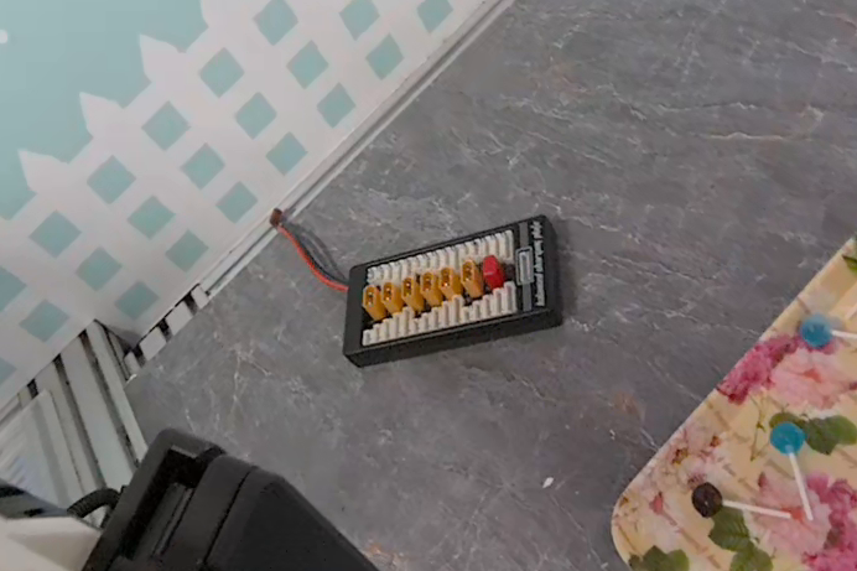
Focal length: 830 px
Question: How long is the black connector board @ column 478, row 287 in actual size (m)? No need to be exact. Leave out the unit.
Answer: 0.14

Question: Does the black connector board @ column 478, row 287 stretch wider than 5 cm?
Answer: yes

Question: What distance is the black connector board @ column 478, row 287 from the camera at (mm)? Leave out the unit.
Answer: 523

